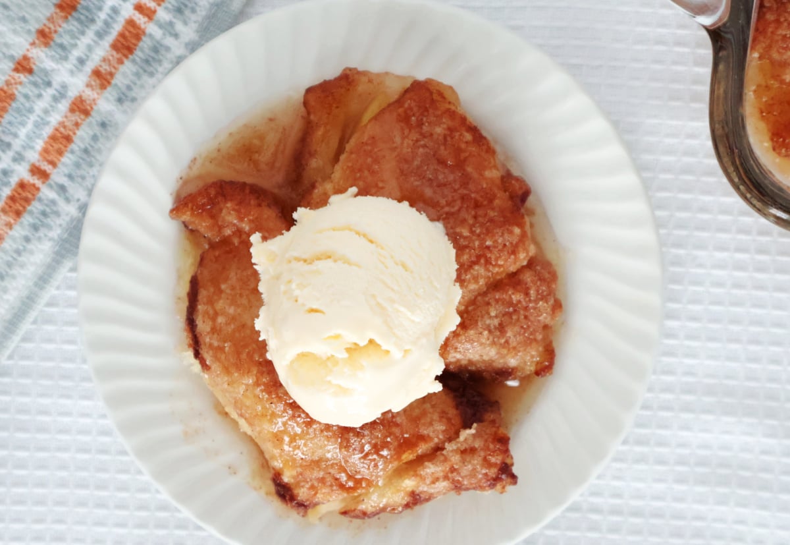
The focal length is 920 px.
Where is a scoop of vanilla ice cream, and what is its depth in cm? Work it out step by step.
Pixel: (357, 306)
Opposite edges: (345, 425), (367, 197)
Size in the image = √((367 − 345)² + (425 − 197)²) = 229 px
Physical size ≈ 6.5 cm
Depth = focal length × physical size / size in the image = 920 × 6.5 / 229 = 26.1 cm
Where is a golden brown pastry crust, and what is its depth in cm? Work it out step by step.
Pixel: (486, 277)
Opposite edges: (370, 515), (392, 75)
Size in the image = √((392 − 370)² + (515 − 75)²) = 441 px
Physical size ≈ 14.0 cm
Depth = focal length × physical size / size in the image = 920 × 14.0 / 441 = 29.2 cm
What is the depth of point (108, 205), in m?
0.29
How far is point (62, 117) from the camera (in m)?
0.32
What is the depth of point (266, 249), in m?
0.28
